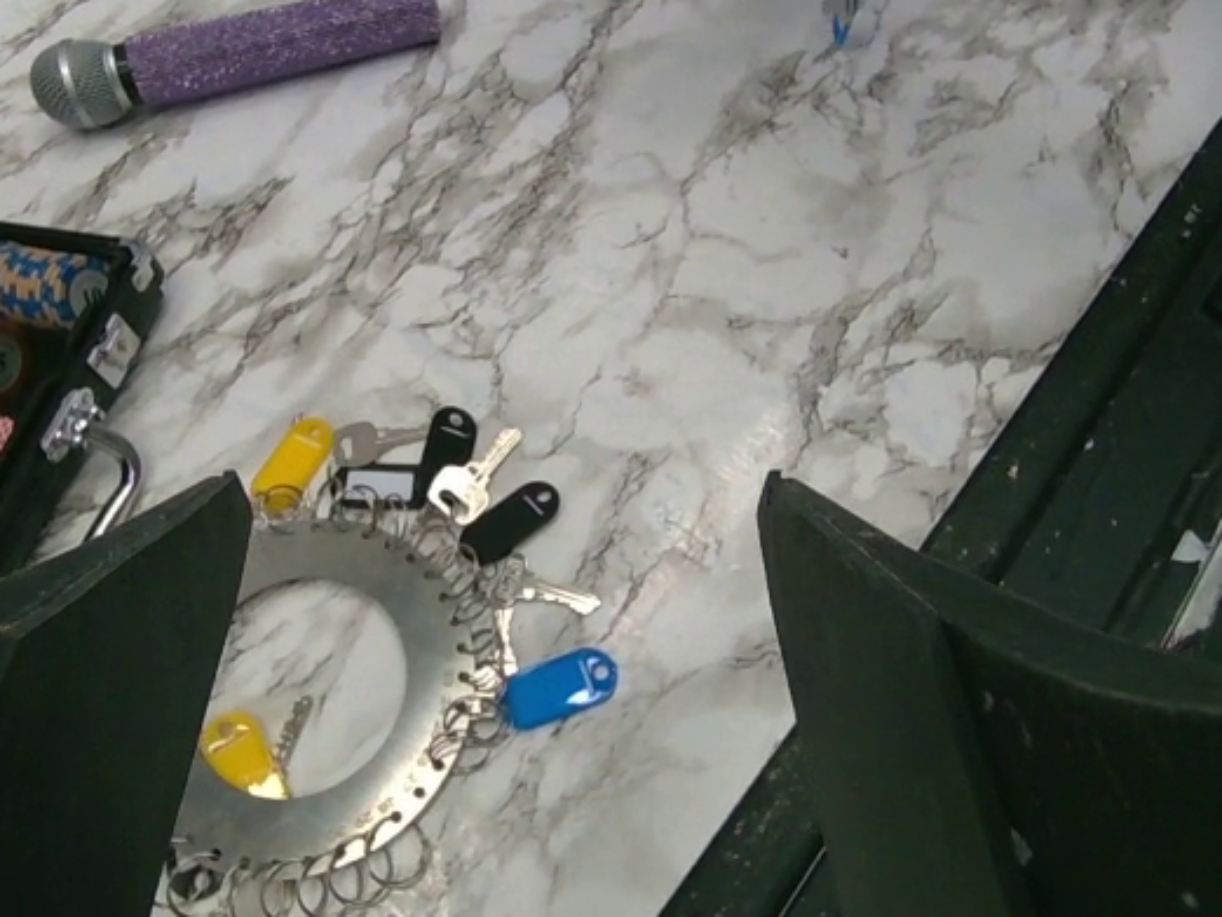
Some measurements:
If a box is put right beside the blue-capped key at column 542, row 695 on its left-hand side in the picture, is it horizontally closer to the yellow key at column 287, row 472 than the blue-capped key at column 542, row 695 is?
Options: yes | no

yes

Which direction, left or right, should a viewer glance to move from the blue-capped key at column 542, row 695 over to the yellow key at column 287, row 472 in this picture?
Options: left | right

left

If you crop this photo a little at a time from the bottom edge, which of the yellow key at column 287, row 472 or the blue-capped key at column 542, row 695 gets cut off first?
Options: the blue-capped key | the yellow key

the blue-capped key

